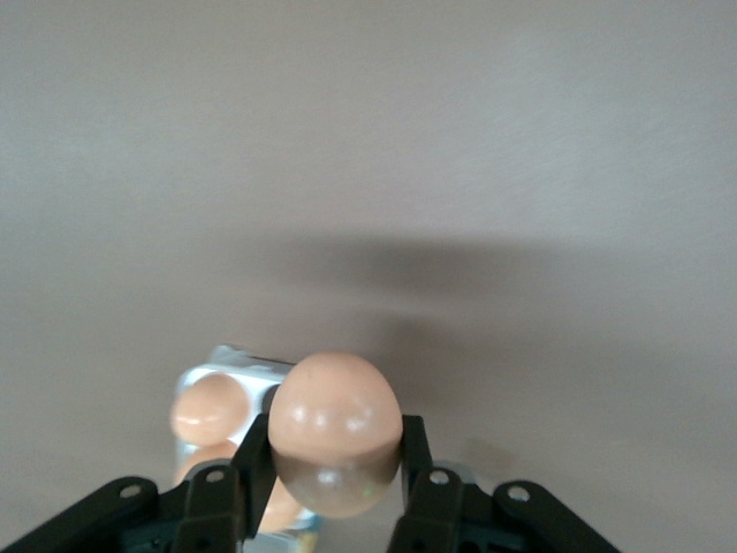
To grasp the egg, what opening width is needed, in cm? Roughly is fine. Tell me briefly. The real width of the egg is roughly 4 centimeters.
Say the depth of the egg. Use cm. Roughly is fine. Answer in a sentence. The image puts the egg at a depth of 13 centimeters.
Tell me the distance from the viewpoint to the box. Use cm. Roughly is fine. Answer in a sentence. The estimated depth of the box from the camera is 28 centimeters.
